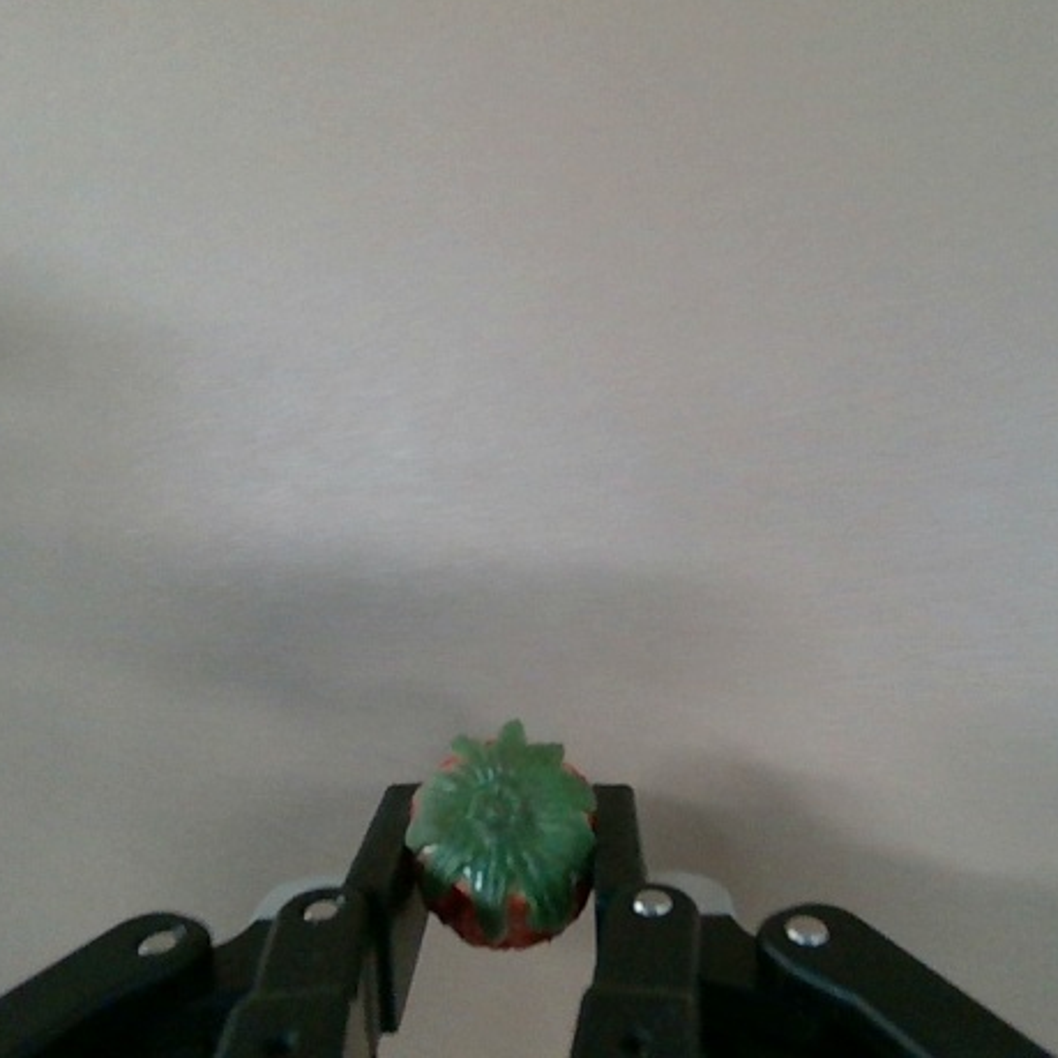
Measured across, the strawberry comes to 1.1 in.
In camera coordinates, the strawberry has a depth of 5.1 in.
